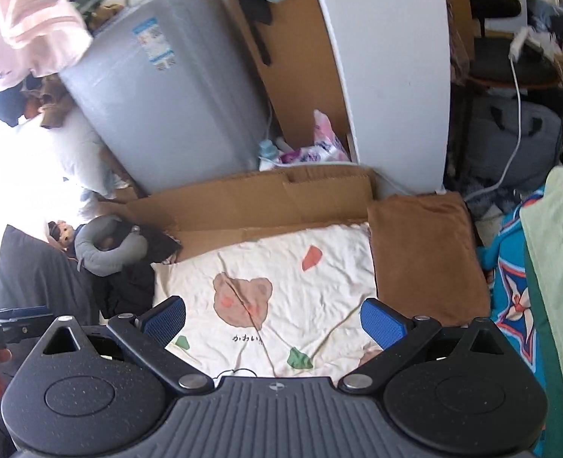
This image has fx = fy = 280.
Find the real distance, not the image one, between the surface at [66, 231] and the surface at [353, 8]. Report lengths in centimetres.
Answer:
115.8 centimetres
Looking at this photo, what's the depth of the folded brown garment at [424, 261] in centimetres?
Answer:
57.9 centimetres
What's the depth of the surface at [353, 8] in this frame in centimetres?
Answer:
38.5 centimetres
